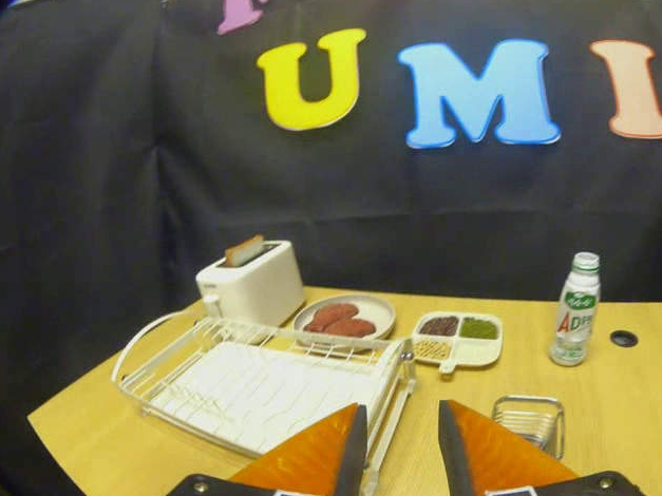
### Now find how far the white toaster near [253, 284] is from the spot at pixel [296, 150]. Reply in plain English.
It comes to 43.2 cm.

### Need the camera-distance difference: the divided tray near [458, 339] minus the wooden table near [648, 436]. Reply in plain English.
31.3 cm.

### For this image, determine the depth of the spot at pixel [378, 208]. Reply in plain English.
Approximately 83.3 cm.

### From this vantage point, how far off is the white toaster near [253, 284]? Reply in plain English.
Close to 63.7 cm.

### How far back from the lens is the white bottle near [575, 312]? Reply in plain English.
38.2 cm.

### how far away is the spot at pixel [659, 376] from the camera in this shot
Reply in plain English.
It's 30.5 cm away.

### Of the spot at pixel [296, 150] and the spot at pixel [407, 475], which has the smaller depth? Reply in plain English.
The nearer one is the spot at pixel [407, 475].

### how far away is the spot at pixel [339, 140] from the camera in this shot
Reply in plain English.
81.5 cm, roughly.

